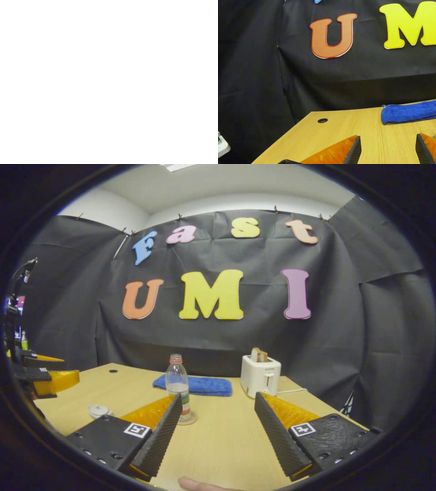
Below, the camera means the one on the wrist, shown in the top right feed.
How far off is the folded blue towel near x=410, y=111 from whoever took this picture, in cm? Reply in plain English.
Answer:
The distance from the camera to the folded blue towel near x=410, y=111 is 48.3 cm.
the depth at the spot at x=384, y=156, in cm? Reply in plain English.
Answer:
In this image, the depth of the spot at x=384, y=156 is roughly 30.3 cm.
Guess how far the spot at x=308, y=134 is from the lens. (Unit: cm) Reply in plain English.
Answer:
From the viewpoint of this photo, the spot at x=308, y=134 is 54.9 cm away.
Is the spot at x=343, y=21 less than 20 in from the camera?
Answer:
No.
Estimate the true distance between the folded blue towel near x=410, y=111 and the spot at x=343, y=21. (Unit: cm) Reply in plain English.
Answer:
As the crow flies, the folded blue towel near x=410, y=111 to the spot at x=343, y=21 is 67.9 cm.
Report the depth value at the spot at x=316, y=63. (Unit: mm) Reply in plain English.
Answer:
Relative to the camera, the spot at x=316, y=63 sits at a depth of 839 mm.
